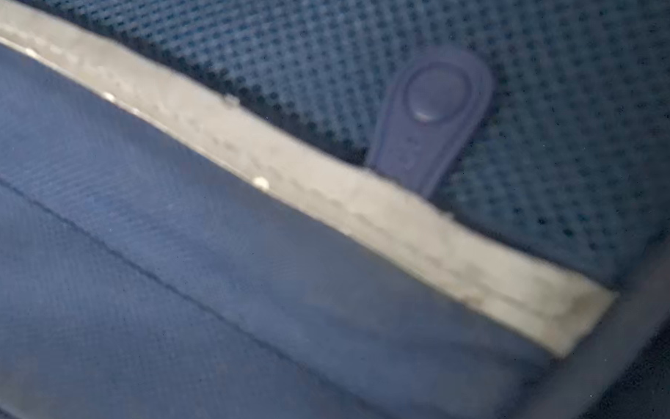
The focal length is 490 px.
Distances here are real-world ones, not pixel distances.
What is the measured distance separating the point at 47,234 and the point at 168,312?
0.03 meters

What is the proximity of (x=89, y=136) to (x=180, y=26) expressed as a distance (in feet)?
0.07

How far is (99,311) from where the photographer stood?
8.0 centimetres

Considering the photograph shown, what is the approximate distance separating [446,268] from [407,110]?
0.069 feet

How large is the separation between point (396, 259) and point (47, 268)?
0.06m

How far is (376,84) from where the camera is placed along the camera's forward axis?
0.255 ft

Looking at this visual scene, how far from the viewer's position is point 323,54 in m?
0.08

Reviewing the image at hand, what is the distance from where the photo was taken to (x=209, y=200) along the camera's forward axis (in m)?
0.08

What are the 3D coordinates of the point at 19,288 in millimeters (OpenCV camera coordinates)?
(-58, 13, 79)

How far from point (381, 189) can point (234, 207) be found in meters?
0.02

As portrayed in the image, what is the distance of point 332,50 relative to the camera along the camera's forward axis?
0.08 m

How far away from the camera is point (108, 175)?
3.08 inches

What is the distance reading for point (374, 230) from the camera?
76 millimetres

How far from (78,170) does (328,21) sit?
0.149 feet

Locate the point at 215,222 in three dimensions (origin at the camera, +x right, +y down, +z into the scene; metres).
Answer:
(-0.019, 0.002, 0.077)

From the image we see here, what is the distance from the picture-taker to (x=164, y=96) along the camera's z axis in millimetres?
78

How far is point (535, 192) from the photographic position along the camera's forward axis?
7.7 centimetres

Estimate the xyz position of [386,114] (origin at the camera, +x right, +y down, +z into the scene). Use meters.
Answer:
(0.006, -0.012, 0.077)
